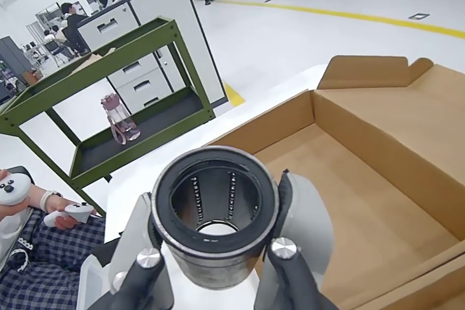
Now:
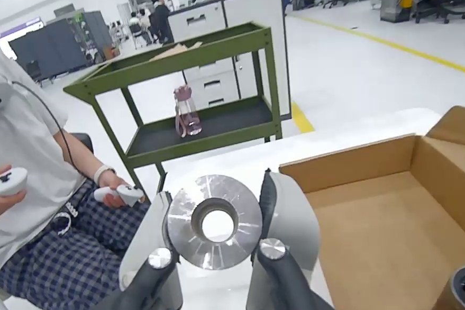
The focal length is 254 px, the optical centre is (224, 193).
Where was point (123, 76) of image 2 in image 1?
[43, 100]
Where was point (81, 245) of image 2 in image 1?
[45, 275]
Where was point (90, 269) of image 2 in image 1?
[58, 294]
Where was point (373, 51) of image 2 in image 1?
[290, 19]
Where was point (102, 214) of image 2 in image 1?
[59, 239]
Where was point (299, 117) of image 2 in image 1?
[235, 98]
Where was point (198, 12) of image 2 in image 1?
[107, 18]
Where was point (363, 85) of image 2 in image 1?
[287, 54]
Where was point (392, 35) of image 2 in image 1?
[303, 0]
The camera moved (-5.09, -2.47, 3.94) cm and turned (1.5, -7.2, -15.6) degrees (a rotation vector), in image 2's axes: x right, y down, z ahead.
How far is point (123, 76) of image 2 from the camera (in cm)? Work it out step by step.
Match in image 1: (43, 100)
Lens distortion: small
Corrected for the turn = (43, 100) rotated by (-1.5, 7.2, 15.6) degrees = (116, 76)
Shift in x = 116 − 123 = -7 px, too small to triangulate
Depth by eye ≈ 85.3 cm
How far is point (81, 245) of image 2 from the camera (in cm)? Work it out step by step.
Match in image 1: (45, 275)
Lens distortion: small
Corrected for the turn = (45, 275) rotated by (-1.5, 7.2, 15.6) degrees = (73, 232)
Shift in y = 232 − 245 = -13 px
Pixels from centre = 232 − 193 = 39 px
Depth = (focal length × move down − pixels from centre × move ahead) / shift = (254 × (-2.47) − 39 × 3.94) / (-13) = (-627.38 − 153.66) / (-13) = -781.04 / (-13) = 60.1 cm
